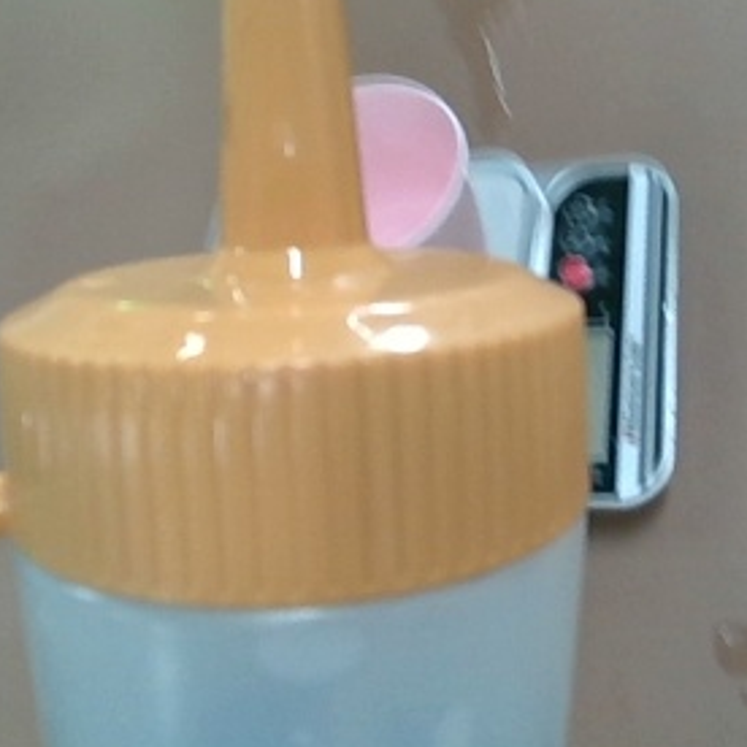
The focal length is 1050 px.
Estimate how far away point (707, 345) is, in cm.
40.4
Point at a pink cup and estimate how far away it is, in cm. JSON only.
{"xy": [420, 201], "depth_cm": 33.1}
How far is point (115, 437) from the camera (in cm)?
6.5
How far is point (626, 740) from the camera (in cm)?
34.6
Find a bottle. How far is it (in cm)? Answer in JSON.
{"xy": [290, 491], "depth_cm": 6.4}
